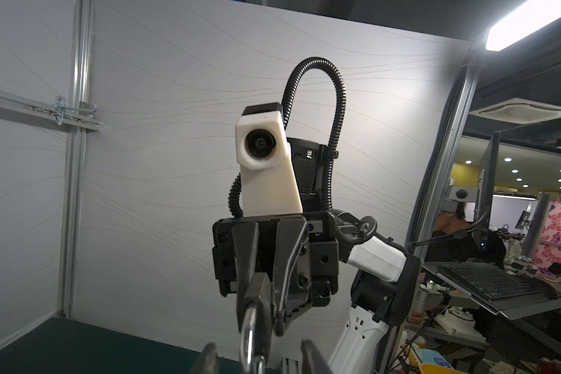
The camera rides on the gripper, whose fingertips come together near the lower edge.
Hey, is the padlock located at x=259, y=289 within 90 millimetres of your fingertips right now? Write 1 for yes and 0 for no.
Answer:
1
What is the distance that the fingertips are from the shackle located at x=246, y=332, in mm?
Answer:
17 millimetres.
